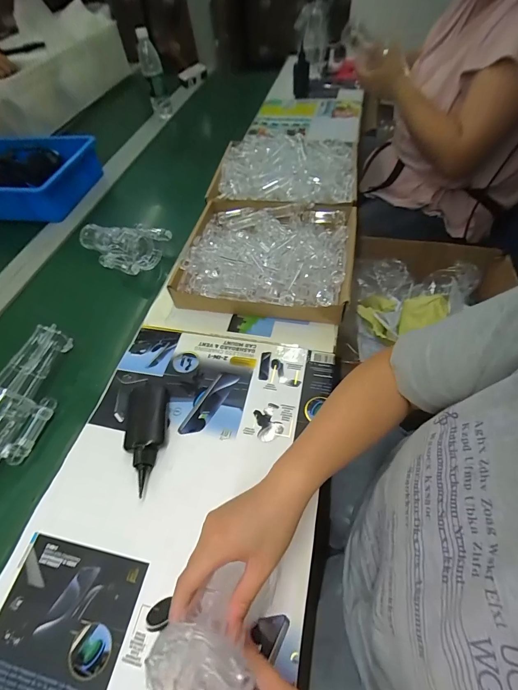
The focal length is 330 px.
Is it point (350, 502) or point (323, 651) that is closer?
point (323, 651)

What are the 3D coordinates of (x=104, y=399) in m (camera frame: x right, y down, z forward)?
(-0.238, 0.083, 0.503)

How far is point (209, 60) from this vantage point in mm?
1629

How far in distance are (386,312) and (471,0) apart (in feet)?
2.050

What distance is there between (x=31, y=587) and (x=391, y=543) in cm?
38.6

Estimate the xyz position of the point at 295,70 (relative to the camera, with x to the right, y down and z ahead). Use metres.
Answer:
(0.134, -0.997, 1.186)

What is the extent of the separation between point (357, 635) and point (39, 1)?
190.5 centimetres

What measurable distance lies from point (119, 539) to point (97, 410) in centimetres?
18.6

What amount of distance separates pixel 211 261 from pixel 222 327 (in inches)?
4.50

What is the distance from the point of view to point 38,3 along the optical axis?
3.709ft

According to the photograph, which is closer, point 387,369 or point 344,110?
point 387,369

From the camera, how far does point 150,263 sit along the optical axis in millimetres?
682

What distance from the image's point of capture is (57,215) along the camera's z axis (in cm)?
80.0

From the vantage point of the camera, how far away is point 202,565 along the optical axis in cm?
26.6

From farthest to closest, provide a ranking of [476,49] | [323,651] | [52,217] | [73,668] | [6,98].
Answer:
[6,98]
[52,217]
[476,49]
[323,651]
[73,668]

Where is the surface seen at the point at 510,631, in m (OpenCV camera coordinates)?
(0.150, 0.172, 0.195)

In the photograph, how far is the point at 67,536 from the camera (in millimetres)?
386

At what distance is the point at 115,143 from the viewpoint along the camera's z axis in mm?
1457

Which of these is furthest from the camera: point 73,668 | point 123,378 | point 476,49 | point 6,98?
point 6,98

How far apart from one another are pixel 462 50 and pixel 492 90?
130 millimetres

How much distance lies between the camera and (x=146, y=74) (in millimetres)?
1071

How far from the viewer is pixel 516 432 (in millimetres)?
232

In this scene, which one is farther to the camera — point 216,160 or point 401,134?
point 216,160
